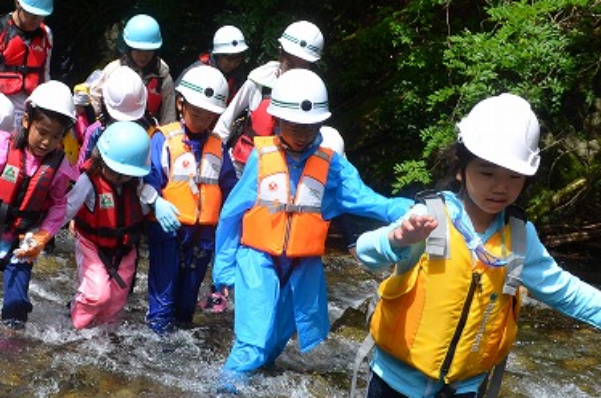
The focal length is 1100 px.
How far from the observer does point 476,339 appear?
14.2ft

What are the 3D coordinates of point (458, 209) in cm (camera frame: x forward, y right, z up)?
(433, 61, -4)

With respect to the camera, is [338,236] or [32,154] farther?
[338,236]

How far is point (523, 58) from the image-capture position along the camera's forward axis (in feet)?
32.4

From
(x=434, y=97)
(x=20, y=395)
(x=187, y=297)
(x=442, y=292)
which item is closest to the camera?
(x=442, y=292)

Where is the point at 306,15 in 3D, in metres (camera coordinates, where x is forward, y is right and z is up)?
(12.51, 0.05, 2.07)

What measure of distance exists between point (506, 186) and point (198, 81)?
3.44m

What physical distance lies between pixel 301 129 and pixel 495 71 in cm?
442

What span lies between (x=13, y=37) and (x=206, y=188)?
7.15 feet

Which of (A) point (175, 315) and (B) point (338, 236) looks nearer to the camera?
(A) point (175, 315)

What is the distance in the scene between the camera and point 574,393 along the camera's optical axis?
7515 mm

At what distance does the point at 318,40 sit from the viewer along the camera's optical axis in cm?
862

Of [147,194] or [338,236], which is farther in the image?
[338,236]

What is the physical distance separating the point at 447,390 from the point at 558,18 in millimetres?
6581

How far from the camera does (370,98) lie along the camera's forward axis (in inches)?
466

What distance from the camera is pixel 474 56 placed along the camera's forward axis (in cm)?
1005

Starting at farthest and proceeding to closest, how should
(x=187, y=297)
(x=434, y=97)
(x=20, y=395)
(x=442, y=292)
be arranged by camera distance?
(x=434, y=97) > (x=187, y=297) > (x=20, y=395) > (x=442, y=292)

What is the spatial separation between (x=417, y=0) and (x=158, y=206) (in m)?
5.35

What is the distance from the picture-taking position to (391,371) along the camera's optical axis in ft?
14.7

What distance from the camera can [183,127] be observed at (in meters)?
7.36

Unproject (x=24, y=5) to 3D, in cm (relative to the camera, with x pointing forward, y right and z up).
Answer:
(842, -215, 151)

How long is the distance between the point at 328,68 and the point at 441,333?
8434mm

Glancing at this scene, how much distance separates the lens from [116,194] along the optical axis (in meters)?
6.86
